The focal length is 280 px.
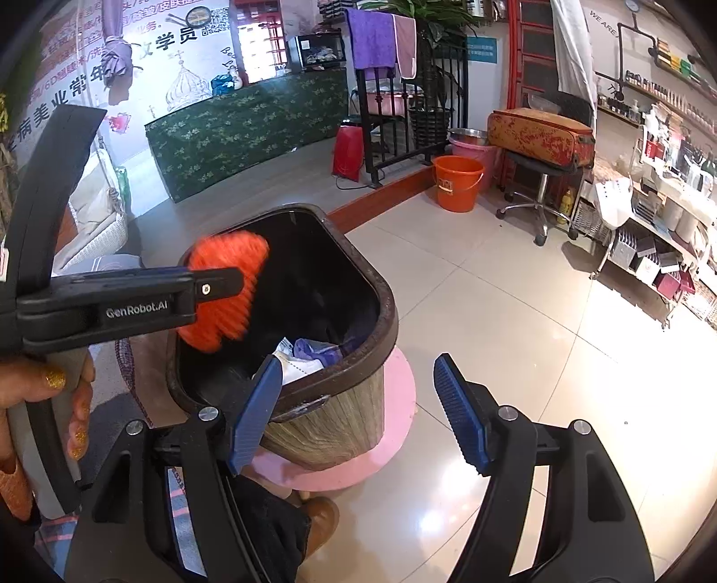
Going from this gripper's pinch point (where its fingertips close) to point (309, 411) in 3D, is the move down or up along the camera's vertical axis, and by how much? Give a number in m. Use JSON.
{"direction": "down", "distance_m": 0.045}

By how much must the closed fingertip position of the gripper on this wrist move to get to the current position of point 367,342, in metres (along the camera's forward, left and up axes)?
(0.059, -0.003, 0.001)

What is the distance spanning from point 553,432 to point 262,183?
6.343ft

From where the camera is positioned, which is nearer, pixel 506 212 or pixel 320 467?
pixel 320 467

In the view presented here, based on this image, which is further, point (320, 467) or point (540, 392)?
point (540, 392)

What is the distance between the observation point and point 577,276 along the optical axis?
97.3 cm

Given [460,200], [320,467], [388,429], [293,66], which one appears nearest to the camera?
[320,467]

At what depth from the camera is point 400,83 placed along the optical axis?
1.140m

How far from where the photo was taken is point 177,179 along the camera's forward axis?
5.445ft

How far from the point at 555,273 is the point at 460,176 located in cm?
65.4

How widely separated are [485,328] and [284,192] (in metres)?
1.283

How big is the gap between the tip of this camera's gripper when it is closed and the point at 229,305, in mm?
95

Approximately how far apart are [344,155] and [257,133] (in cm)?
101.0

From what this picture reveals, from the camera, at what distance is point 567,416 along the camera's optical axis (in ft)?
1.967

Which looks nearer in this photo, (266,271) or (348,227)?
(266,271)

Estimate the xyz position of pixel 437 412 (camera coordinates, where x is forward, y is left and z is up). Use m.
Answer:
(0.701, -0.211, -0.338)

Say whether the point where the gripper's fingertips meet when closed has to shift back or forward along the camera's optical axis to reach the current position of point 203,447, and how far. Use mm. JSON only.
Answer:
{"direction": "back", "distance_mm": 71}

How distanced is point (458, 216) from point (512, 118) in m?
0.606

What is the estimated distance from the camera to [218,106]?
1.564 metres

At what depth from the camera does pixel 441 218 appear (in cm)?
137.1

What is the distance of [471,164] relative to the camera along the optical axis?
1374mm

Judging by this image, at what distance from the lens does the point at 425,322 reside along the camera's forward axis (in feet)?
3.044

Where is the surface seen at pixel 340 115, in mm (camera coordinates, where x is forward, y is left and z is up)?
(2289, 206, 1693)

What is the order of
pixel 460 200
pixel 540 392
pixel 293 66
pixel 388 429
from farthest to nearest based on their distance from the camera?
1. pixel 293 66
2. pixel 460 200
3. pixel 540 392
4. pixel 388 429

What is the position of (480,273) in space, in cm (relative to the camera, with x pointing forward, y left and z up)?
(106.4, -48.7, 7.3)

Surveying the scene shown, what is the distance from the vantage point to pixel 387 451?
0.388 m

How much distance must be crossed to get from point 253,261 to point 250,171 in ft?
6.992
